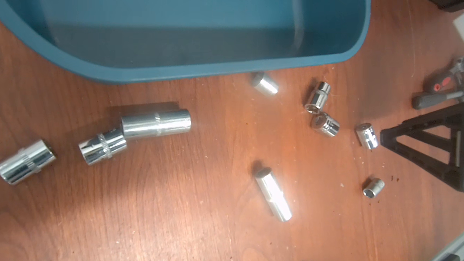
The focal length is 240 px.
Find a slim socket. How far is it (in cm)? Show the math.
Location: (151, 125)
Opposite edges: (122, 128), (191, 120)
Span in the image = √((191 − 122)² + (128 − 120)²) = 69 px
Real span ≈ 4.7 cm
Distance = focal length × real span / span in the image = 240 × 4.7 / 69 = 16.3 cm
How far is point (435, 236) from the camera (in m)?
0.39
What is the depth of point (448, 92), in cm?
38.2
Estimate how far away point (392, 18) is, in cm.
33.0
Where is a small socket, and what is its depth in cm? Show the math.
Location: (315, 104)
Opposite edges: (310, 112), (326, 83)
Span in the image = √((326 − 310)² + (112 − 83)²) = 33 px
Real span ≈ 3.3 cm
Distance = focal length × real span / span in the image = 240 × 3.3 / 33 = 24.0 cm
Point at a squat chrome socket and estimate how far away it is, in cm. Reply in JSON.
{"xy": [34, 157], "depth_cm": 13.2}
